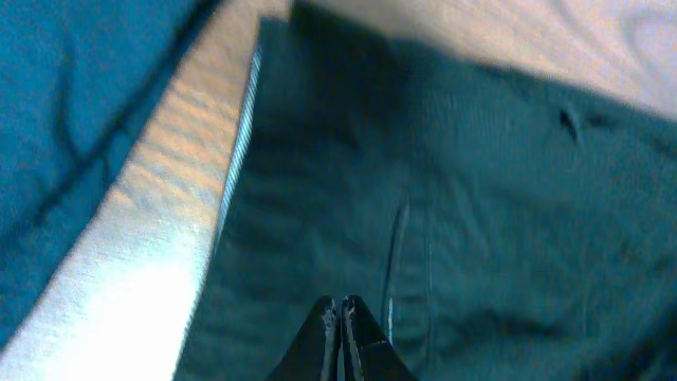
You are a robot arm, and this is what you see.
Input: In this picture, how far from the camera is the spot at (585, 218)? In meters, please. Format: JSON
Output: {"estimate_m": 0.267}
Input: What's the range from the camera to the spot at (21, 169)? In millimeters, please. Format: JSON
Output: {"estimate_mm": 139}
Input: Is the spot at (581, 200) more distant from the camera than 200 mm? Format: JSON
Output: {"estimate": true}
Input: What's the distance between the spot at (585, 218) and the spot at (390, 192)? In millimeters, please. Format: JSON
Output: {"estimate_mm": 166}
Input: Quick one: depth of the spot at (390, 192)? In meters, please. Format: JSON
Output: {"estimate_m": 0.223}
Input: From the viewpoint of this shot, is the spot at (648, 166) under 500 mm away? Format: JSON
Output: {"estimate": true}
